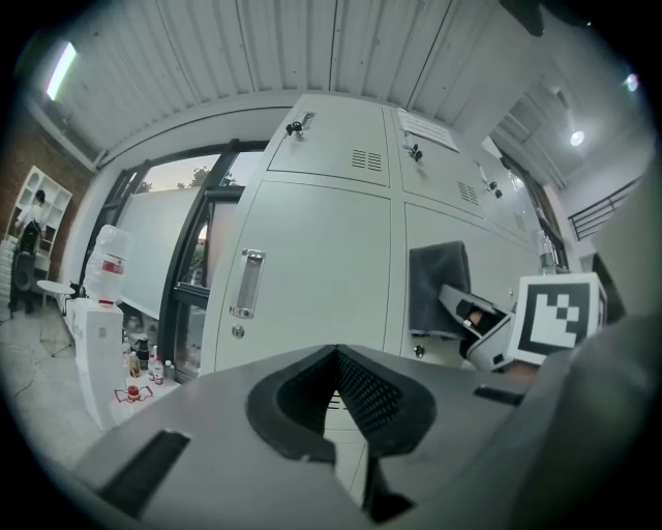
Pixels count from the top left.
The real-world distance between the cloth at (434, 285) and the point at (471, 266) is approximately 15.9 cm.
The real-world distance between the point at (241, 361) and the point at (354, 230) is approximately 28.1 cm.
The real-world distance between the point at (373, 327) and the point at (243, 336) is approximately 20.0 cm.
